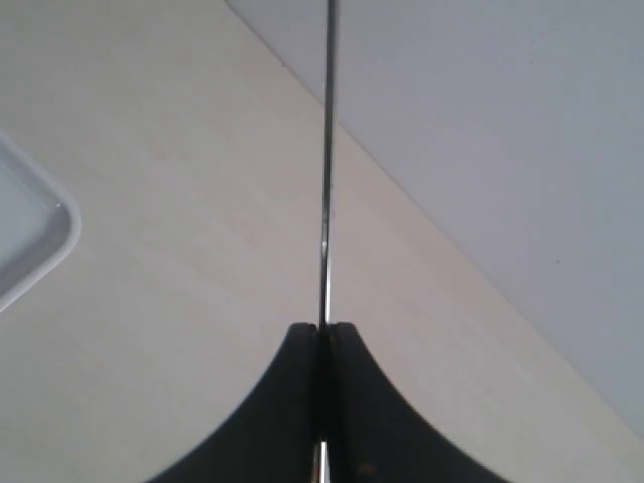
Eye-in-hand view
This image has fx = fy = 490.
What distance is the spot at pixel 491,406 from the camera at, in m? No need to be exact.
0.47 meters.
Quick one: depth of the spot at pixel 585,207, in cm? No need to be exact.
39 centimeters.
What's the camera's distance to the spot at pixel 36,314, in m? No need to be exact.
0.30 meters.
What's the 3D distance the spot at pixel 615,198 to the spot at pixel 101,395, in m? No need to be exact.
0.38 meters.
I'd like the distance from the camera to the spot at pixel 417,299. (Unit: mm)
461 millimeters.
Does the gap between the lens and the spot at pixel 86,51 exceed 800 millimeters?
No.
